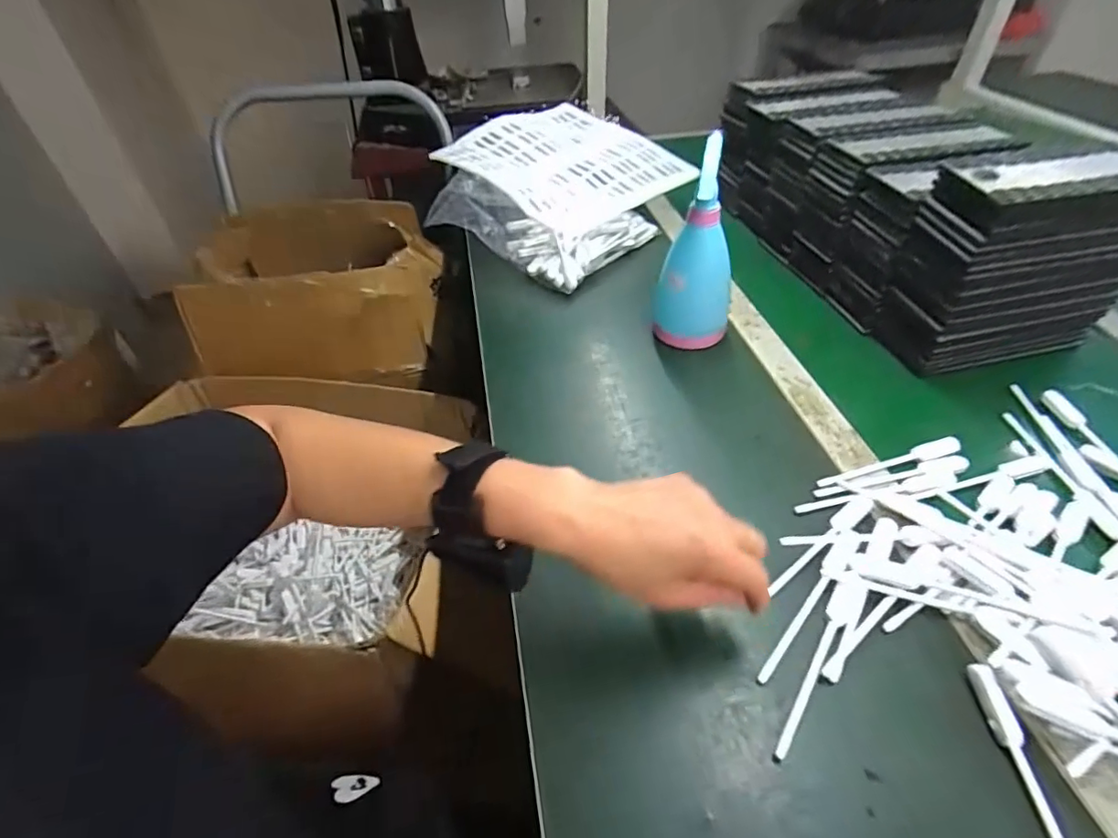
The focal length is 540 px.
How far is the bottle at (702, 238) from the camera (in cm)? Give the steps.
Edge pixels: (714, 129), (689, 351)
Real size ≈ 23.4 cm
Size in the image = √((714 − 689)² + (351 − 129)²) = 223 px
Depth = focal length × real size ÷ size in the image = 540 × 23.4 ÷ 223 = 56.7 cm
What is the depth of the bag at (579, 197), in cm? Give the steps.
Edge pixels: (457, 139), (653, 239)
Real size ≈ 32.9 cm
Size in the image = √((653 − 457)² + (239 − 139)²) = 220 px
Depth = focal length × real size ÷ size in the image = 540 × 32.9 ÷ 220 = 80.8 cm
